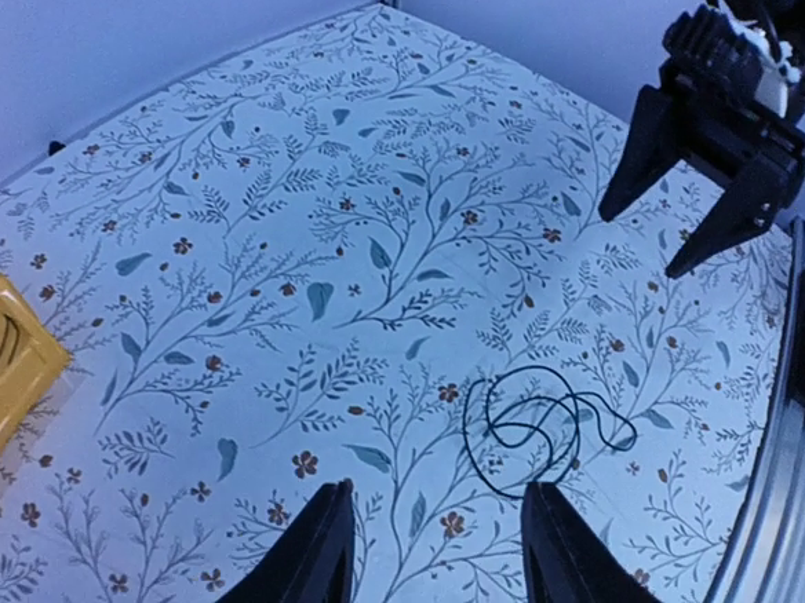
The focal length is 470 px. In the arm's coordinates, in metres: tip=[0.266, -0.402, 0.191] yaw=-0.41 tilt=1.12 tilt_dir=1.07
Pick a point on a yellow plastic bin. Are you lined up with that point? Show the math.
Yellow plastic bin: at (35, 358)
Where the gripper would land, going straight down: (382, 551)
Offset right in the picture: about -0.236 m
Offset up in the picture: about 0.074 m
Picture right, in the arm's axes = (cos(yaw), sin(yaw)) = (cos(-0.41), sin(-0.41)) = (0.917, -0.399)
Picture up, in the arm's axes = (-sin(yaw), cos(yaw)) = (0.399, 0.917)
Move = offset right * picture right + offset up * picture up = -0.236 * (0.917, -0.399) + 0.074 * (0.399, 0.917) = (-0.187, 0.162) m
Target = tip + move = (0.266, -0.402) + (-0.187, 0.162) = (0.079, -0.240) m
Length of the move = sqrt((-0.187)^2 + 0.162^2) = 0.247 m
Lined up (within 0.02 m)? 0.247 >= 0.02, so no
